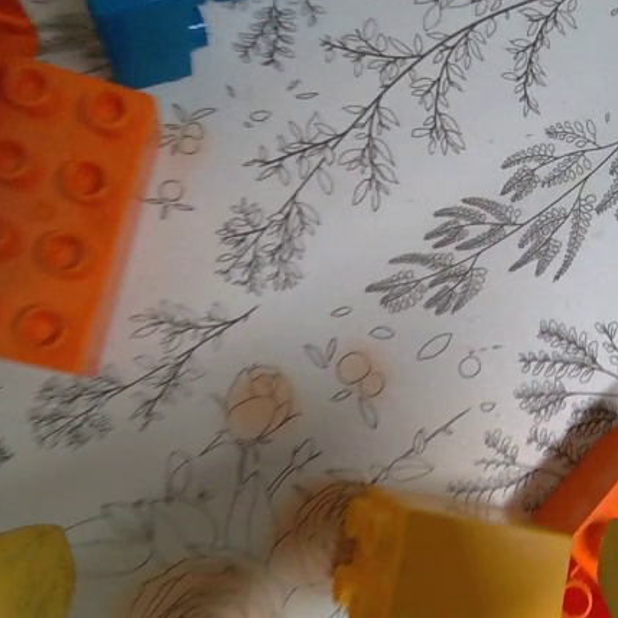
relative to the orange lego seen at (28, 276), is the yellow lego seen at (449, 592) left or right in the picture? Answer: right
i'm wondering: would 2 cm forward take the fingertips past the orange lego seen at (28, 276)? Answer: no
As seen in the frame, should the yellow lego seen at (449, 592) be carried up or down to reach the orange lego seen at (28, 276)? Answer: up
